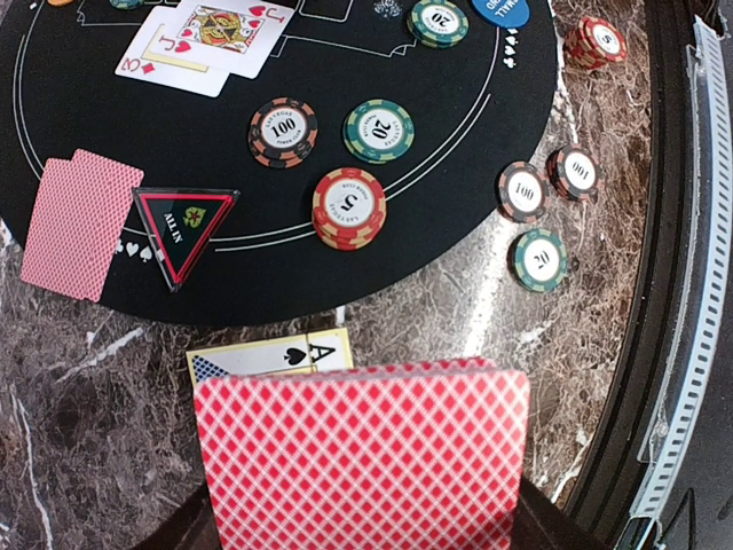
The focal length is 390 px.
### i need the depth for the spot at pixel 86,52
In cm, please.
21.3 cm.

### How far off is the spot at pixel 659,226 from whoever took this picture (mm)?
245 mm.

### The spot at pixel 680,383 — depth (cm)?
24.1 cm.

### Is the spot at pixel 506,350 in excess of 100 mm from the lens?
Yes.

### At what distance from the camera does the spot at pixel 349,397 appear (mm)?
67 mm.

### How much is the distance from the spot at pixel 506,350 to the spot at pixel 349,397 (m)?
0.194 m.

